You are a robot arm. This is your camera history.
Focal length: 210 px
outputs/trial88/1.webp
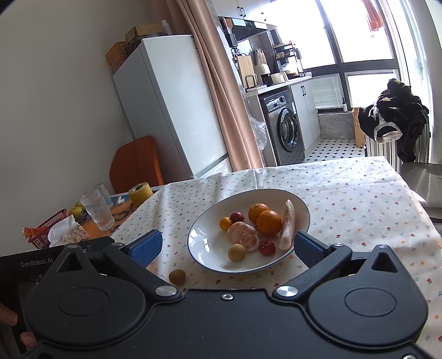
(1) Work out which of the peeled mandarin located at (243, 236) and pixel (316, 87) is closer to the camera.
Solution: the peeled mandarin located at (243, 236)
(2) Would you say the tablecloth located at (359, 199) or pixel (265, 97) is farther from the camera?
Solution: pixel (265, 97)
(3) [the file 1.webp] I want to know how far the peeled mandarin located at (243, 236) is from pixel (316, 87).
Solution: 281.8 cm
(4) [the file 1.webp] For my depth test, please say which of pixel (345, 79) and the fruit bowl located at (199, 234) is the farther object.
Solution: pixel (345, 79)
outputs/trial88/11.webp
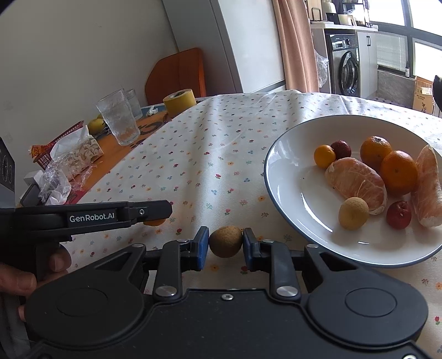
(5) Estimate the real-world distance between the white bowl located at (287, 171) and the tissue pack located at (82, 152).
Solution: 45.9 cm
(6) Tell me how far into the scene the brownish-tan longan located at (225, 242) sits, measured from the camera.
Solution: 12.4 cm
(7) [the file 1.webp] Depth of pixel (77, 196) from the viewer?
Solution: 111.7 cm
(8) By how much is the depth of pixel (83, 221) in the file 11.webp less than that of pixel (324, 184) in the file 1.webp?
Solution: 31.7 cm
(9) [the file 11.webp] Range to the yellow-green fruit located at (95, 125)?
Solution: 62.3 cm
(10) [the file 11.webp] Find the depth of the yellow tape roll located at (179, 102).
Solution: 46.9 cm
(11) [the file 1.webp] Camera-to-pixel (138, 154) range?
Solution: 125.6 cm
